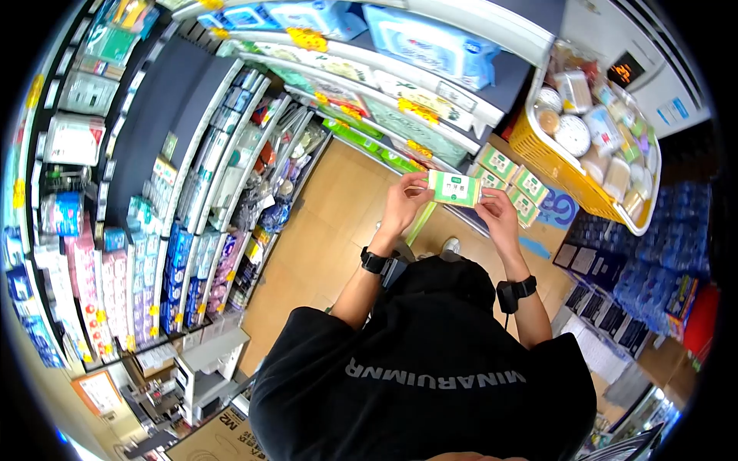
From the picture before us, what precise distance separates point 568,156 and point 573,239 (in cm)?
151.6

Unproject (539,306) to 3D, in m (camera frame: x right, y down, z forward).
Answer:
(0.358, 0.158, 0.370)

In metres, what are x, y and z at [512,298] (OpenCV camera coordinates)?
(0.289, 0.135, 0.388)

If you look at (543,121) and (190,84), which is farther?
(190,84)

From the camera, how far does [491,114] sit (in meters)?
0.279

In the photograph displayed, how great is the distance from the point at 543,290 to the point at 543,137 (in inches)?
61.15

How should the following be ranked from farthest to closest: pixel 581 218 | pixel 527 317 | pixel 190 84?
pixel 581 218 → pixel 190 84 → pixel 527 317

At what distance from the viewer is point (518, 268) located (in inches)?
15.37

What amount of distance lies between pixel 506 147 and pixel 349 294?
0.615 metres

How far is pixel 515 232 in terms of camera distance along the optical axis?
15.84 inches

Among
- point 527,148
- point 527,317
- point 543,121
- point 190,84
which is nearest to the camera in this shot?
point 543,121

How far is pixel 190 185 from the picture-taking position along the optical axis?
1.010 metres

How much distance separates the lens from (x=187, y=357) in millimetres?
1408

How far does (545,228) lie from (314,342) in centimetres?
71.4

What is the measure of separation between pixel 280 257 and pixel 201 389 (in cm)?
186.3

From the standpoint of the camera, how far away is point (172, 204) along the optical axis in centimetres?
81.4

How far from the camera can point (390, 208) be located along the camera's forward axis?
46.1 centimetres

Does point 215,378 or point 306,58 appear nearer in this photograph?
point 306,58

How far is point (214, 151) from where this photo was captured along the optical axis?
93.9cm

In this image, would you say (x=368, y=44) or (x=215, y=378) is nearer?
(x=368, y=44)

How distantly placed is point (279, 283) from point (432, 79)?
1.869 meters

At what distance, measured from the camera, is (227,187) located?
1115 mm

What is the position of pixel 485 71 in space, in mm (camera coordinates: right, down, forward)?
(164, -216, 239)
